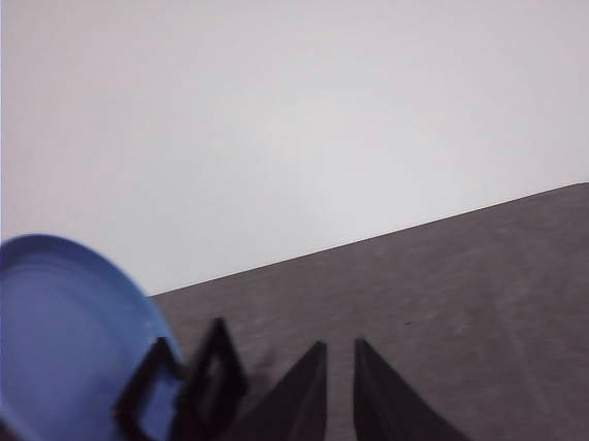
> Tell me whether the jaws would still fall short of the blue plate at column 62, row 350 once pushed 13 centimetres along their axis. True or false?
true
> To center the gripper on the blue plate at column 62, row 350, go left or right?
left
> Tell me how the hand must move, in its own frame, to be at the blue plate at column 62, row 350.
21.4 centimetres to the left, 13.5 centimetres down, 20.3 centimetres forward
